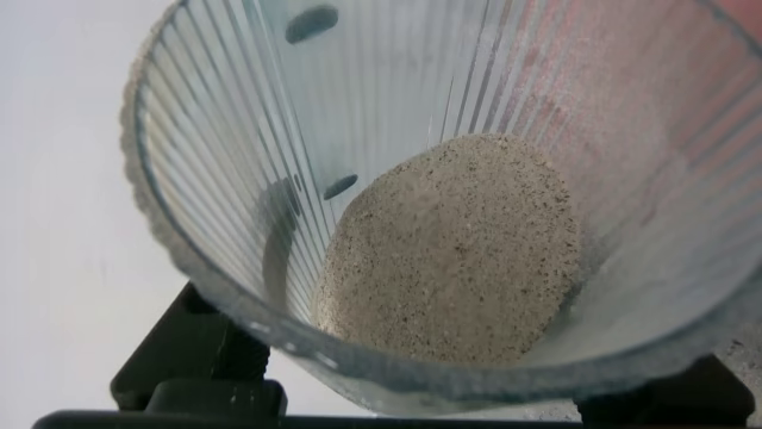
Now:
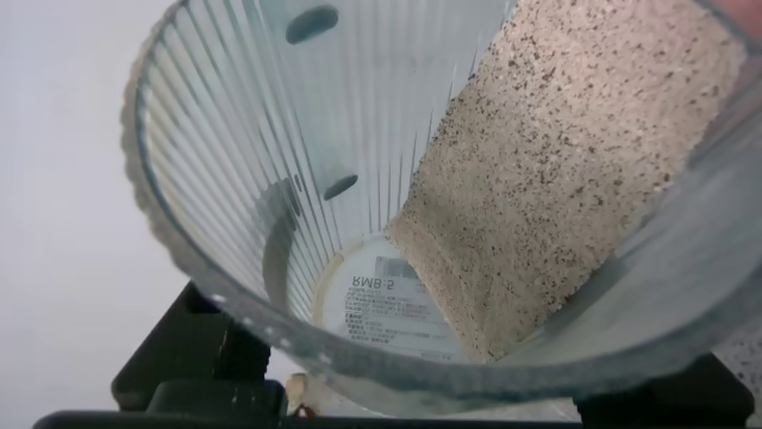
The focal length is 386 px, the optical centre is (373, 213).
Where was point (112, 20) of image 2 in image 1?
[17, 229]
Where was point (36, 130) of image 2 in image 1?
out of view
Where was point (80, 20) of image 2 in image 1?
out of view
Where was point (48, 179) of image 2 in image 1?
out of view
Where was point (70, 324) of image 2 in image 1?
out of view
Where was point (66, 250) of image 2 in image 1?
out of view
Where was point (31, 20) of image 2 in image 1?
out of view
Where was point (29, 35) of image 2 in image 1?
out of view
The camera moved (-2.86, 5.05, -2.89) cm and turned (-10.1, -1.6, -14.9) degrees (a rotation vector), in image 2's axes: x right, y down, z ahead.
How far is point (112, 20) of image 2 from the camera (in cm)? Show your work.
In image 1: (17, 229)
Lens distortion: small
With the camera's turn undone = (17, 229) rotated by (10.1, 1.6, 14.9) degrees = (43, 70)
Disparity in x = 43 - 112 = -69 px
Pixels from centre = 43 - 373 = -330 px
Depth = (focal length * move right - pixels from centre * move ahead) / disparity = (386 * (-2.86) - (-330) * (-2.89)) / (-69) = (-1103.96 - 953.7) / (-69) = -2057.66 / (-69) = 29.8 cm
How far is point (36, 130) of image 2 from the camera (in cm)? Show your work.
In image 1: out of view, so can't triangulate
Estimated depth ≈ 30.1 cm
